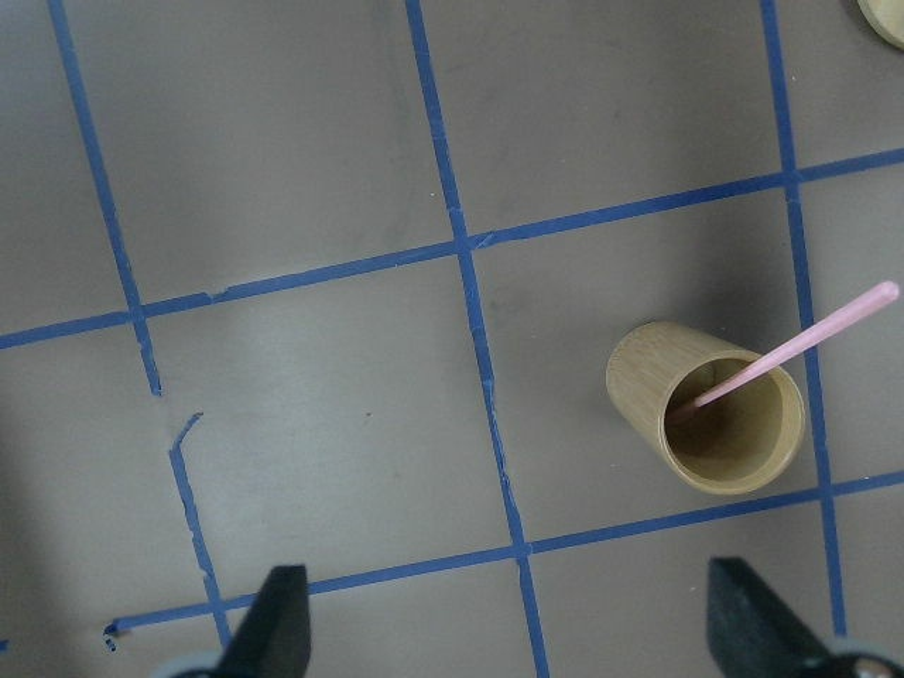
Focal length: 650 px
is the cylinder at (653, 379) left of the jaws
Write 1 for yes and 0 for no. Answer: 0
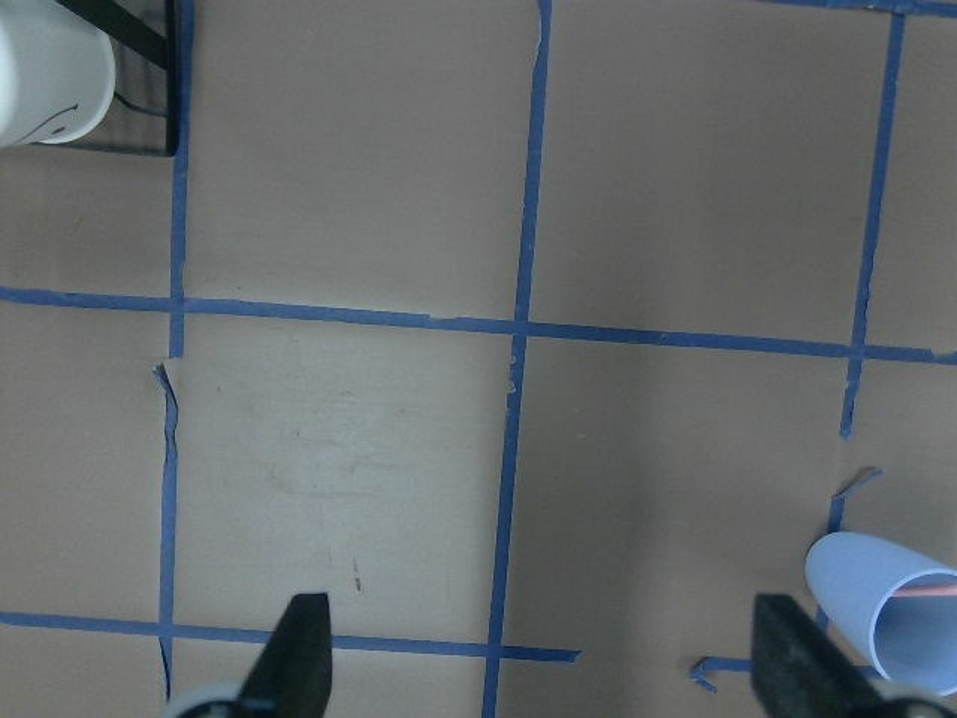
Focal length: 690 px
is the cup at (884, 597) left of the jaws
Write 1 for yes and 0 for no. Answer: 0
